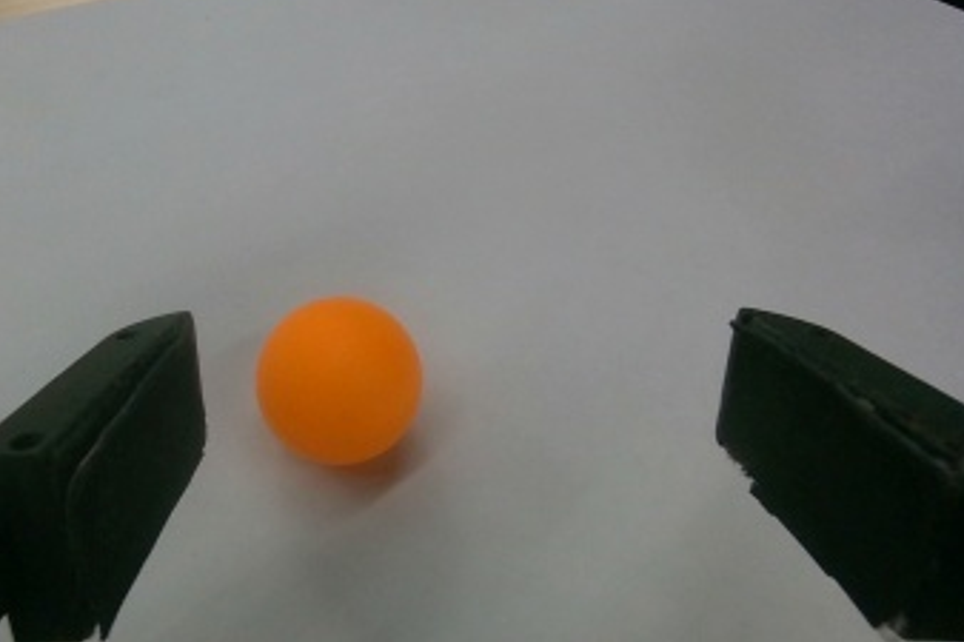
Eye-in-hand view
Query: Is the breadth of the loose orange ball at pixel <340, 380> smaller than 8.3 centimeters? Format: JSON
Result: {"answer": true}
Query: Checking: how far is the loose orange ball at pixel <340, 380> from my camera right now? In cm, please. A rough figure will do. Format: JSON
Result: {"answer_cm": 14}
